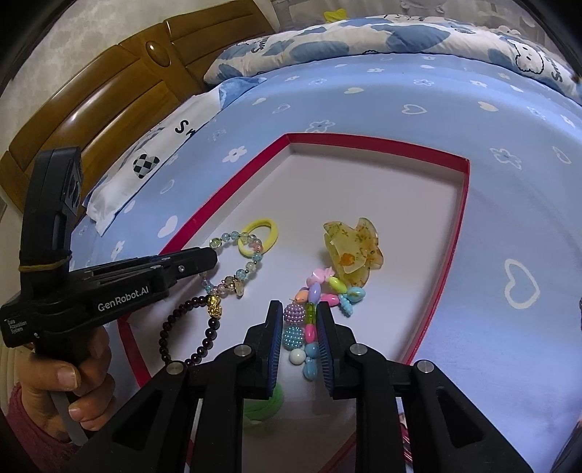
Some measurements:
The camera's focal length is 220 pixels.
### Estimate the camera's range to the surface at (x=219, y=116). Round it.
52 cm

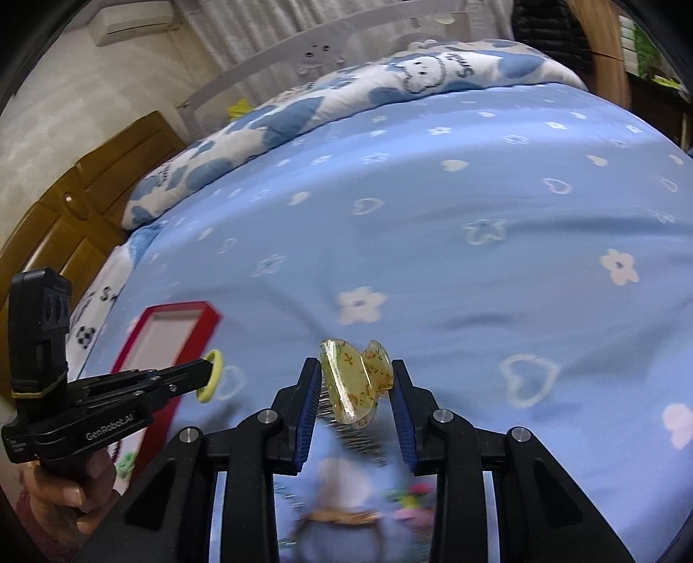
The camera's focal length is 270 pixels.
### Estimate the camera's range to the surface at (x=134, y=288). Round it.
54 cm

